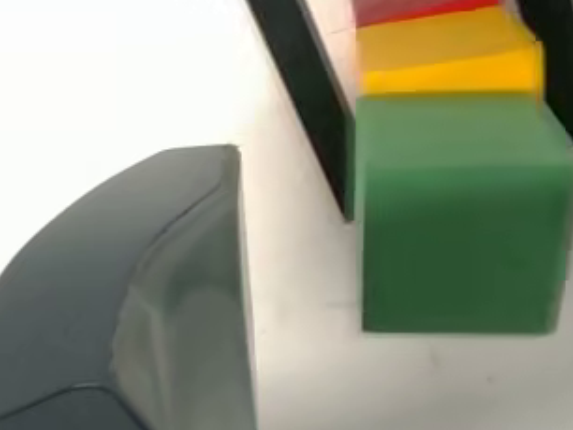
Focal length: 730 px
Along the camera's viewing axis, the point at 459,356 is 31.1 cm out.
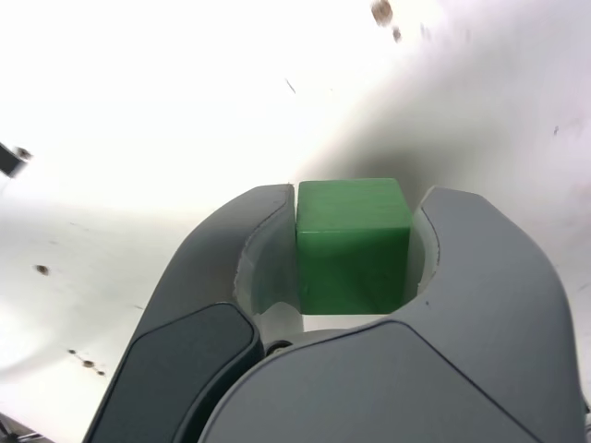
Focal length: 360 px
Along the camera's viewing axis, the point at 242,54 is 21.1 cm out.
